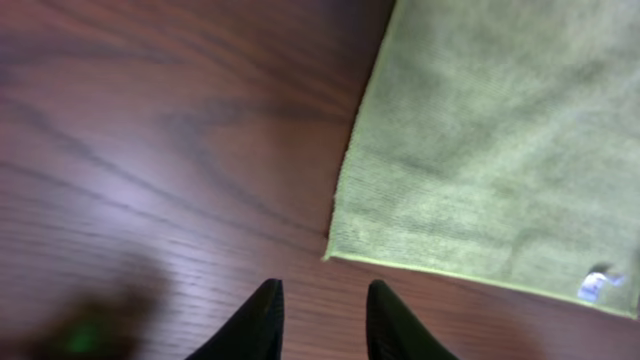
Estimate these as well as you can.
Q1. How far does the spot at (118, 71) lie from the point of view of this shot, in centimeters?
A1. 16.1 cm

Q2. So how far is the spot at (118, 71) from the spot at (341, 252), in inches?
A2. 6.4 in

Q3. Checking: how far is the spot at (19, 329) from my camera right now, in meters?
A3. 0.176 m

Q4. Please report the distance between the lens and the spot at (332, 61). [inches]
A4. 7.3 in

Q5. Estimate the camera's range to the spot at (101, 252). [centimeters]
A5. 17.8 cm

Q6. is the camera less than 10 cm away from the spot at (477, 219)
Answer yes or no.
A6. no

